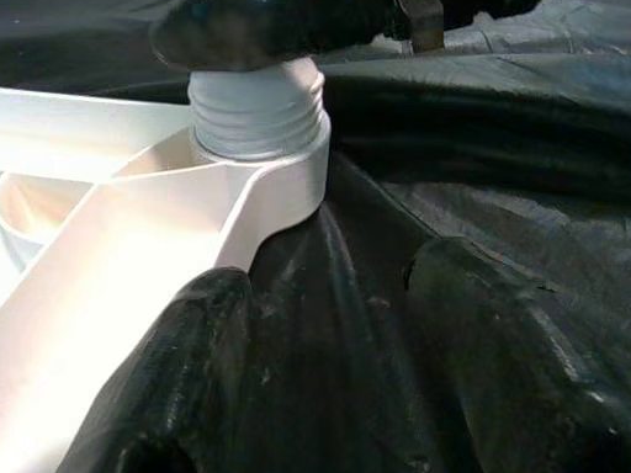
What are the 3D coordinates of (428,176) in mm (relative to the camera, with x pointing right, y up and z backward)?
(47, 25, -210)

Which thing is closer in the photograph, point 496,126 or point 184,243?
point 184,243

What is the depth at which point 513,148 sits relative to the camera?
0.216 metres

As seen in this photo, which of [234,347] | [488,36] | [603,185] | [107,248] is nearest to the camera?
[234,347]

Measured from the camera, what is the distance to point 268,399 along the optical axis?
0.137 metres

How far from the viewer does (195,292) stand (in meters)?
0.081

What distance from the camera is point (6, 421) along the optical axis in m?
0.121

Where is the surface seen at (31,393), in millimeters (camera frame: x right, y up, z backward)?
(-75, -41, -127)

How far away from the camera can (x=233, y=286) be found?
8.6cm

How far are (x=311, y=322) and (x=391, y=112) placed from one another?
0.108 meters

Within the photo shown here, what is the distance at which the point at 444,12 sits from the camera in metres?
0.134

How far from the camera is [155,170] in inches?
6.99

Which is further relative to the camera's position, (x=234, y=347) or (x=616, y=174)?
(x=616, y=174)

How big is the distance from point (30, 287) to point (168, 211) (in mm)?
54

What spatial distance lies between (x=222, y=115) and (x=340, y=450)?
0.108 m

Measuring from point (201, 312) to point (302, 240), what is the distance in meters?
0.112

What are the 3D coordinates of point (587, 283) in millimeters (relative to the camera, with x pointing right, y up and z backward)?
(92, -16, -172)

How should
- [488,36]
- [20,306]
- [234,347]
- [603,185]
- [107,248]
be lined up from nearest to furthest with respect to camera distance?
[234,347] → [20,306] → [107,248] → [603,185] → [488,36]

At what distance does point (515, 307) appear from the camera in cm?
7.1

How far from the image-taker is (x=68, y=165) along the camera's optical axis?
0.610 feet

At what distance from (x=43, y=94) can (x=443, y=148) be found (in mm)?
164

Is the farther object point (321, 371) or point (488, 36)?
point (488, 36)

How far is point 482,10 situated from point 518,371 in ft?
0.361
